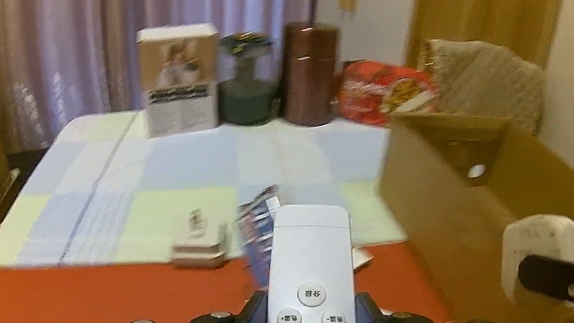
Operator: Which half of the picture (right or left) would you mask so that the cardboard box located at (x=454, y=218) stays visible?
Robot: Left
Operator: Would you need to subtract from the cardboard box located at (x=454, y=218)'s x-coordinate to reach the centre's x?
Robot: Yes
